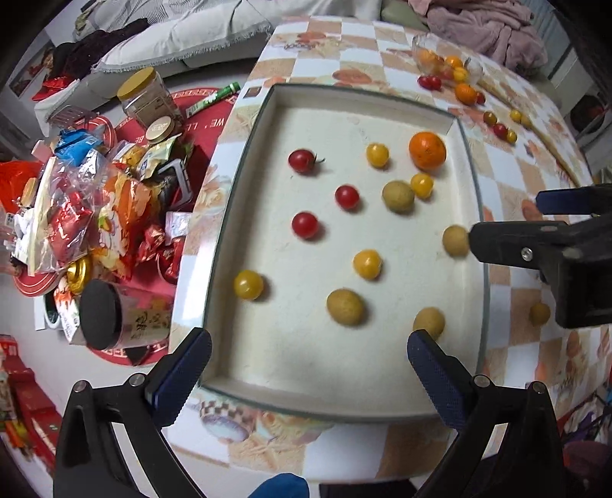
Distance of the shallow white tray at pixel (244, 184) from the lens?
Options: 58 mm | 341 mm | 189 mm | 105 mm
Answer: 189 mm
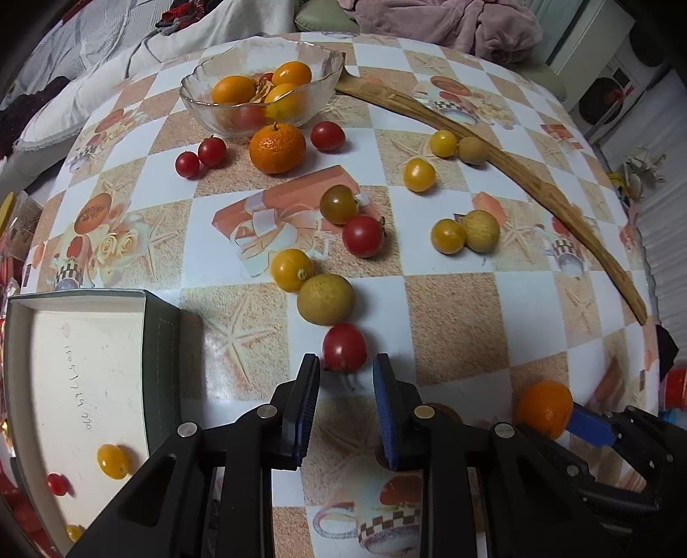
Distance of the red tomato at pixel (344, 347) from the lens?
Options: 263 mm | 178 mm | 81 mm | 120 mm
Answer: 120 mm
